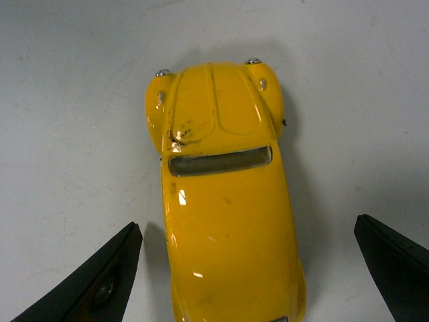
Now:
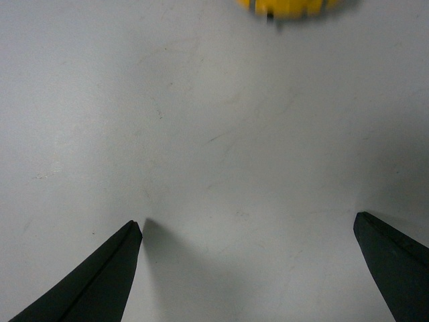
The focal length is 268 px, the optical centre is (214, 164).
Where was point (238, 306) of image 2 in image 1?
out of view
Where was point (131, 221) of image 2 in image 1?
on the gripper
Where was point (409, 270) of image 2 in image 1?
on the gripper
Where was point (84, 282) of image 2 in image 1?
on the gripper
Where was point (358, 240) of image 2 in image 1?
on the gripper
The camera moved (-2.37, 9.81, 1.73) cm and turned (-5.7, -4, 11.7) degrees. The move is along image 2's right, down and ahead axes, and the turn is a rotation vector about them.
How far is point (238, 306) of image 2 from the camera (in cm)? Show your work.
In image 1: out of view, so can't triangulate
Depth ≈ 11.0 cm
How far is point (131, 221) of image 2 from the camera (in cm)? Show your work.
In image 1: it moves with the camera, so can't triangulate
Depth ≈ 8.9 cm
